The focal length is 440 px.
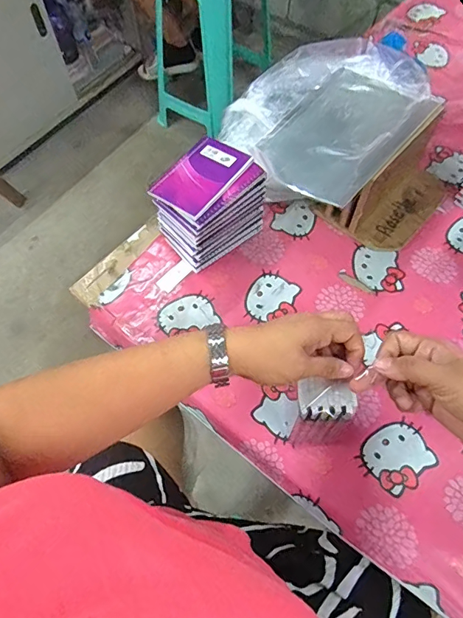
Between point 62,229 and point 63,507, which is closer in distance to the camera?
point 63,507

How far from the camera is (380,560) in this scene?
1.597 feet

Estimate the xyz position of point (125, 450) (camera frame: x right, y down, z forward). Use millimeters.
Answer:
(-149, 198, 616)

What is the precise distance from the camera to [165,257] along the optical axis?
0.662 m

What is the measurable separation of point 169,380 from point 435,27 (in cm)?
96.4

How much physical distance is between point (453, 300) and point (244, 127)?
40.2 centimetres

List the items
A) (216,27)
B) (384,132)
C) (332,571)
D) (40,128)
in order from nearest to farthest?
(332,571) → (384,132) → (216,27) → (40,128)

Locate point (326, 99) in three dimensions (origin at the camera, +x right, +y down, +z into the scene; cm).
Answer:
(14.3, -31.5, 66.1)

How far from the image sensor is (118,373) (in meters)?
0.371

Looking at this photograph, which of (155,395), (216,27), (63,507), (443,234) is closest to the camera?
(63,507)

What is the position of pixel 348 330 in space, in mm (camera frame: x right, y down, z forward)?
(108, 19, 405)

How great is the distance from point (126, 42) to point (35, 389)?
1.944 meters

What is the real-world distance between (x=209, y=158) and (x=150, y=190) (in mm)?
98

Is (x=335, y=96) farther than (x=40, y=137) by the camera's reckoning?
No

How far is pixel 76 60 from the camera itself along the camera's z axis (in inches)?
68.00

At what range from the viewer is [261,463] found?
0.545 metres

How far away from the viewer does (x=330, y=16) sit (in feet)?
5.748

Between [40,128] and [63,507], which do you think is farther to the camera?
[40,128]

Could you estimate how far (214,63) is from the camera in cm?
155.0

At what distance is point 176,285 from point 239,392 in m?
0.187

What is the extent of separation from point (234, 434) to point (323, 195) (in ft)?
1.106

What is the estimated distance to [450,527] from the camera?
49.4 centimetres

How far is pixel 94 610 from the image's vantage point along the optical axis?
210 mm
